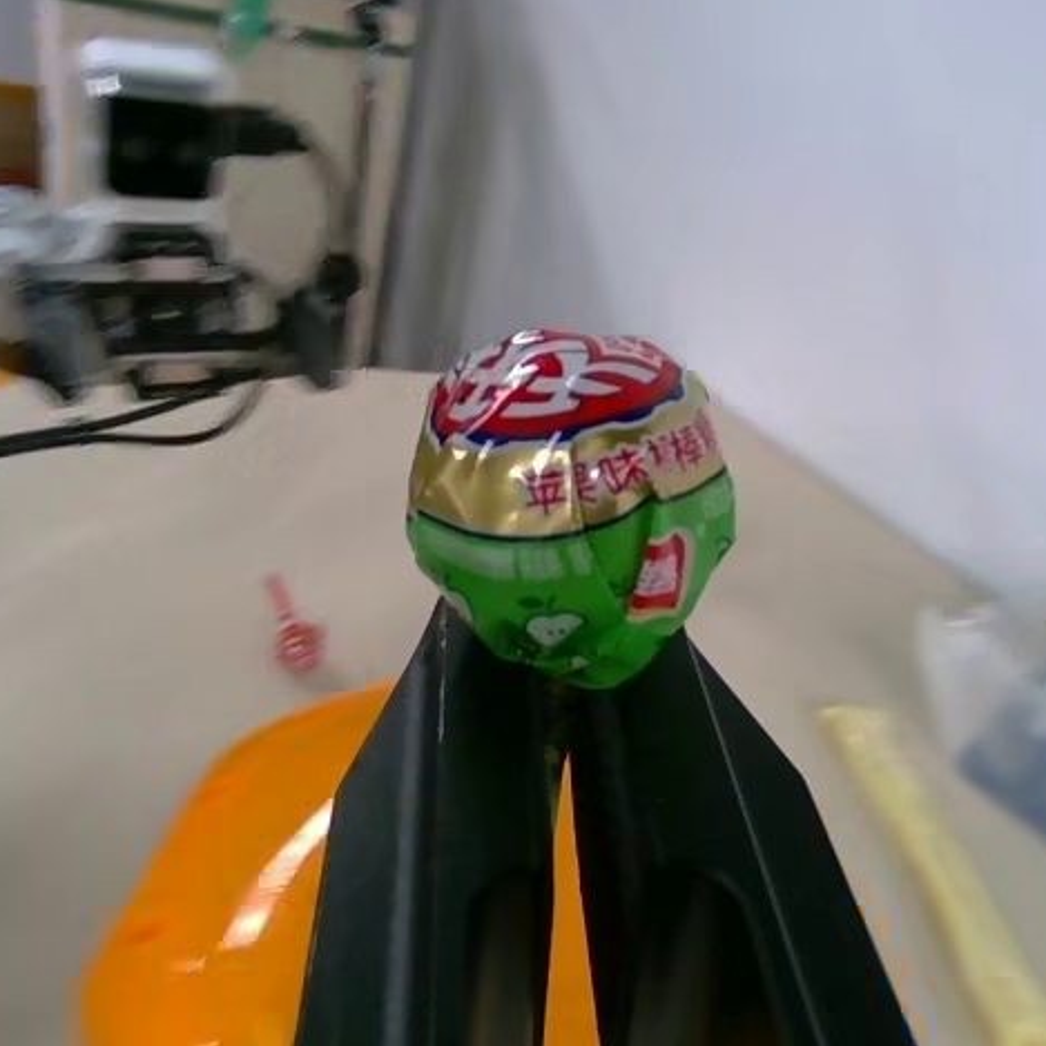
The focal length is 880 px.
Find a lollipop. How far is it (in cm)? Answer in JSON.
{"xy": [569, 485], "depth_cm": 6.3}
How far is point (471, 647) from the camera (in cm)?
7.3
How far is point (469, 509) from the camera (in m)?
0.066
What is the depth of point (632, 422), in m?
0.067
